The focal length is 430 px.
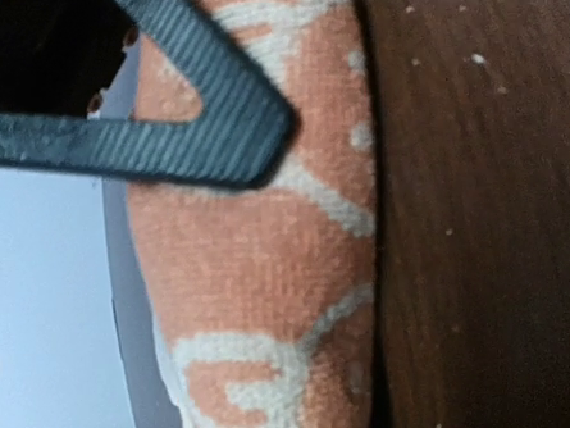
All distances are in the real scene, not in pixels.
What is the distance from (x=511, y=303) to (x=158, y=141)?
0.061 m

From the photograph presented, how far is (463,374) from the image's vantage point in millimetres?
66

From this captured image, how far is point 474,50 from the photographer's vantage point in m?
0.062

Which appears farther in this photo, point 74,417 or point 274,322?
point 74,417

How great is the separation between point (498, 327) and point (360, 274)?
0.026 meters

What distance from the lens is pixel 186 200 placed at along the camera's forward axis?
0.232 feet

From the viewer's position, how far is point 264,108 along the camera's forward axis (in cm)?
6.6

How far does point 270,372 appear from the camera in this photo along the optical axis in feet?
0.215

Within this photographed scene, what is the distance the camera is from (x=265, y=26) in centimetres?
6.9

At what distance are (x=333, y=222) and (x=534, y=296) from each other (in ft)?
0.111

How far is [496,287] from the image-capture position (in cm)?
6.1

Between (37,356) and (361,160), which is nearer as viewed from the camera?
(361,160)

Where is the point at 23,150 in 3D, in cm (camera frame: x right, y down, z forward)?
(-4.6, -1.2, 6.6)

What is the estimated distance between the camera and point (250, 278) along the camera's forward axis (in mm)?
67

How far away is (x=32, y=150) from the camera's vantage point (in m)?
0.066

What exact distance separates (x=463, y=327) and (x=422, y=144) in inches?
1.29

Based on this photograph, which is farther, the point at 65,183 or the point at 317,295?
the point at 65,183

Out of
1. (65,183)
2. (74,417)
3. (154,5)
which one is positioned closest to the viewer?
(154,5)

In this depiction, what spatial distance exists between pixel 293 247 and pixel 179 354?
2.7 centimetres

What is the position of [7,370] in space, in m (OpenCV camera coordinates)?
(-0.354, 0.192, 0.443)

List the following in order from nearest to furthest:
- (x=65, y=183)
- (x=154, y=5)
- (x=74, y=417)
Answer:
(x=154, y=5) < (x=74, y=417) < (x=65, y=183)

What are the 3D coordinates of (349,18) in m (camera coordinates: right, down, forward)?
(0.012, -0.036, 0.073)

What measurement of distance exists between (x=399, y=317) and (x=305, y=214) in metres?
0.030
